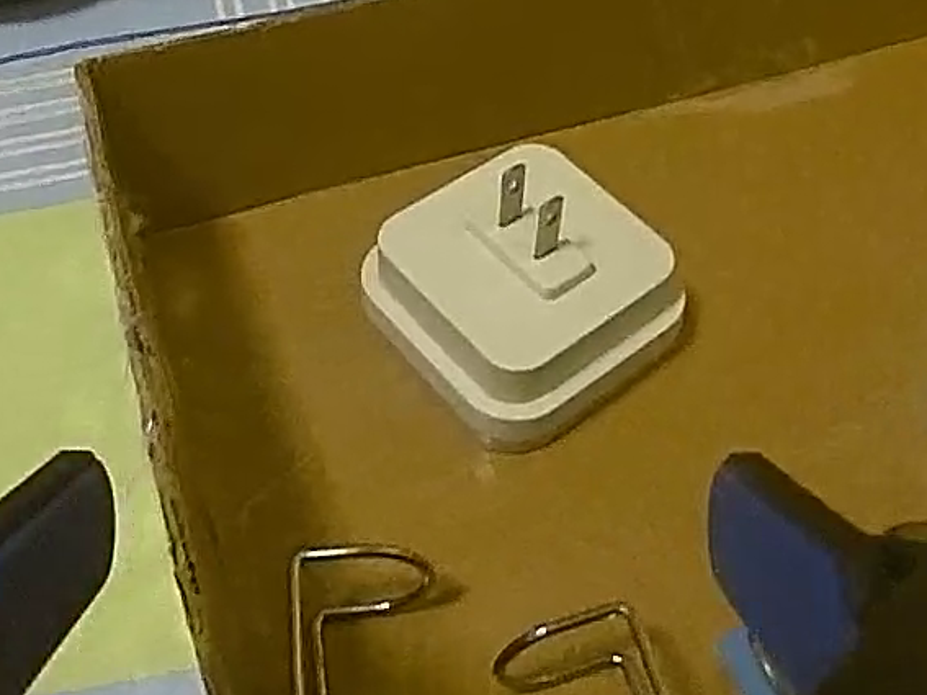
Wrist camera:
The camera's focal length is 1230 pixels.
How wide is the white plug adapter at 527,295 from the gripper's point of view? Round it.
Looks like 6 centimetres.

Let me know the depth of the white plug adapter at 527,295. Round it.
It's about 27 centimetres away.

